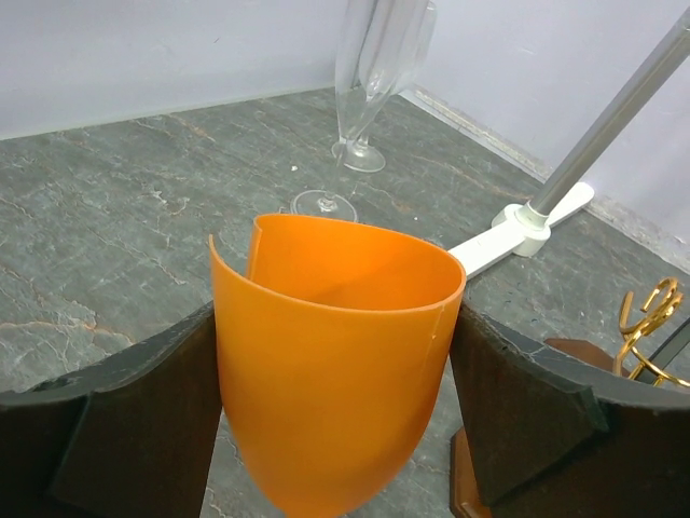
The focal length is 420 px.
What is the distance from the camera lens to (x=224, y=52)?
1.868 feet

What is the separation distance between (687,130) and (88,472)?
63.9 centimetres

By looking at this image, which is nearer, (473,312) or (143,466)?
(143,466)

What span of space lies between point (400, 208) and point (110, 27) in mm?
371

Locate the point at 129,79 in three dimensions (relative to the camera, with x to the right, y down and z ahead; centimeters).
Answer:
(-25.8, -21.7, 50.0)

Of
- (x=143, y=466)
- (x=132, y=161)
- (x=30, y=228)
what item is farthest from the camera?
(x=132, y=161)

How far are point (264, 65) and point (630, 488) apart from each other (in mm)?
680

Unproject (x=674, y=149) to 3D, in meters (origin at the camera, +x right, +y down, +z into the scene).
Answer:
(0.397, -0.133, 0.501)

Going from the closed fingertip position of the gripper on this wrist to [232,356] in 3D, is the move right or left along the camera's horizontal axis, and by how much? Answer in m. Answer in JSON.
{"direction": "left", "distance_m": 0.028}

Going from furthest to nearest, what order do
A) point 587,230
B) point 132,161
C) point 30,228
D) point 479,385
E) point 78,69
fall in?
1. point 587,230
2. point 78,69
3. point 132,161
4. point 30,228
5. point 479,385

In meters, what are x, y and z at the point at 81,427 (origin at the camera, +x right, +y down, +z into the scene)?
(-0.038, 0.024, 0.060)

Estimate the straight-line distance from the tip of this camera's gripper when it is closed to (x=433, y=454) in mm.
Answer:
171

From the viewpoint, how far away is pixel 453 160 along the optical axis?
0.583m

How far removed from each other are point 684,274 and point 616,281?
0.132 meters

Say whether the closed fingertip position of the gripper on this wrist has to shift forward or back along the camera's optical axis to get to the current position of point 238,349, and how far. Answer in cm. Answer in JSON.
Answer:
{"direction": "back", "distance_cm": 4.3}

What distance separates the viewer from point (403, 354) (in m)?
0.101

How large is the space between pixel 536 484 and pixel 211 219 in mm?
337

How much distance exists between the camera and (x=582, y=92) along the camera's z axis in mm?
547

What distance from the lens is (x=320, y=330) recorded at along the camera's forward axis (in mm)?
94

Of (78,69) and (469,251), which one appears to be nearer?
(469,251)

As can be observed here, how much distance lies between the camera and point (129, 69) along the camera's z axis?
493 mm

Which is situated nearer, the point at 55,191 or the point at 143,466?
the point at 143,466

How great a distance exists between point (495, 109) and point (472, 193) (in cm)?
19.1

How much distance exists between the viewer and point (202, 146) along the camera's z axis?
446 millimetres

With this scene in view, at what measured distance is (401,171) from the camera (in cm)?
52.1

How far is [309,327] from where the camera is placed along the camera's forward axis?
0.094m

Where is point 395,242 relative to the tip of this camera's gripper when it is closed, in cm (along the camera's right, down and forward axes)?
(2.1, -2.4, 1.3)
